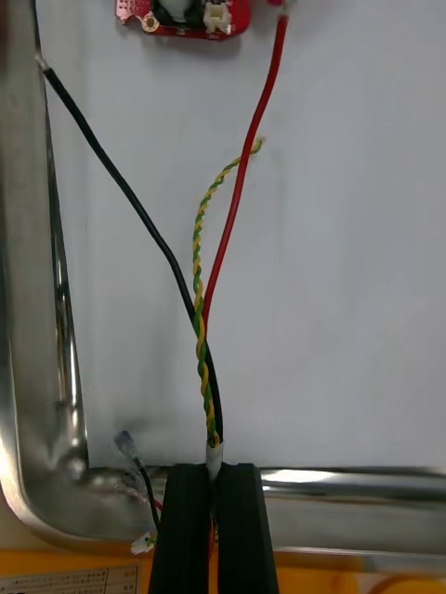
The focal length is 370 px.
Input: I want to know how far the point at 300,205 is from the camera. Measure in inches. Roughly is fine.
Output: 6 inches.
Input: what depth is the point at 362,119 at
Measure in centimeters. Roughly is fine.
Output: 14 centimeters.
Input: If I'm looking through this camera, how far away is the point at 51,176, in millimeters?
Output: 149 millimeters.
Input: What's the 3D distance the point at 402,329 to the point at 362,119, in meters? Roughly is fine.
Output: 0.09 meters.
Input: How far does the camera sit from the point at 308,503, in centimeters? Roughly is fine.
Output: 18 centimeters.
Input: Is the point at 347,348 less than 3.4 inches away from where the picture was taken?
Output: No.
